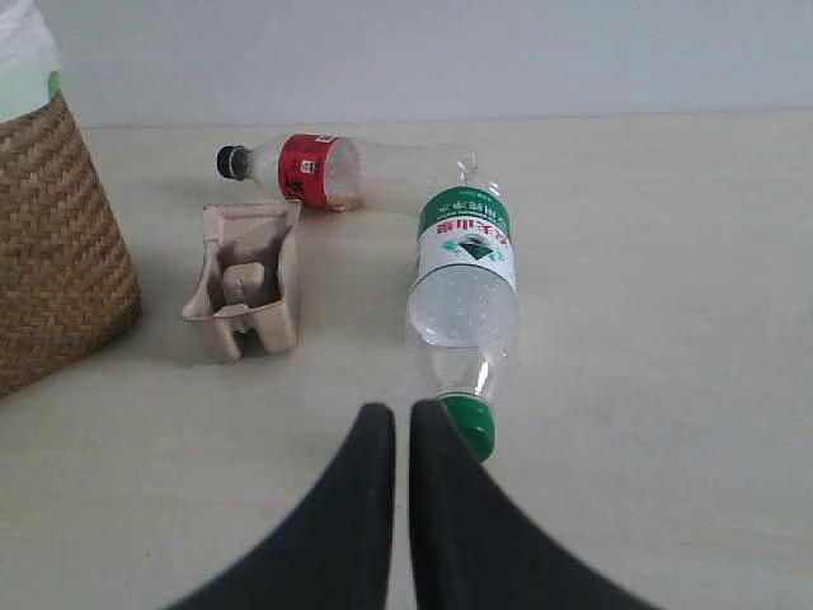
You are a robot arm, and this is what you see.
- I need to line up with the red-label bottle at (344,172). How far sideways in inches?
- Left by 1.7 in.
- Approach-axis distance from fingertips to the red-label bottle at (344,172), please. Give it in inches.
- ~16.1 in.
